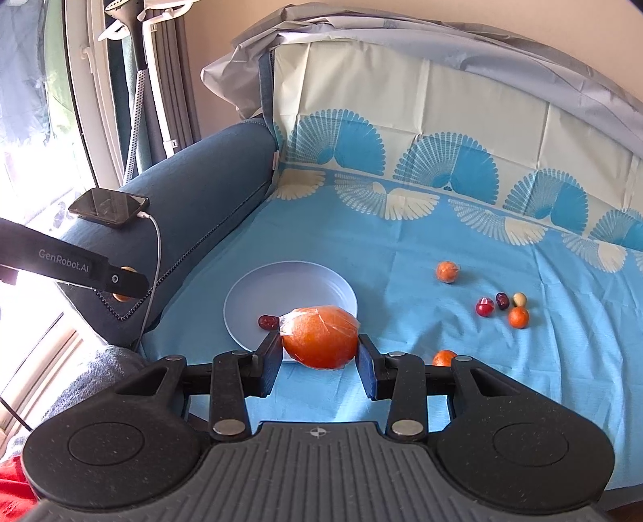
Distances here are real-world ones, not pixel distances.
### How much is the distance from the spot at 494,37 to the spot at 448,309?
27.3 in

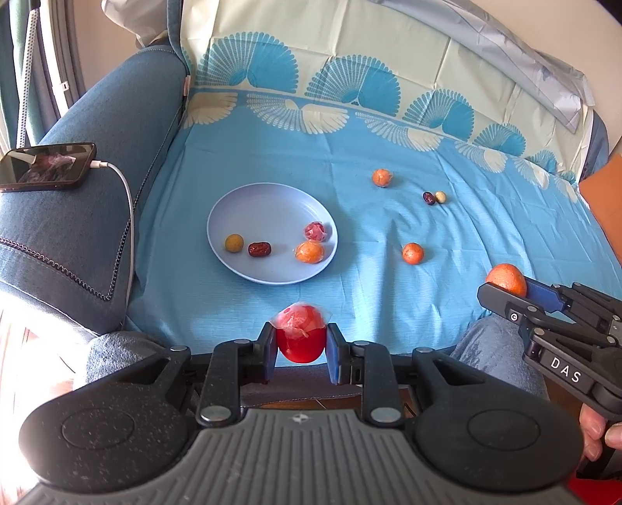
### How much is the distance from the spot at 168,135 to the spot at 322,74?
16.1 in

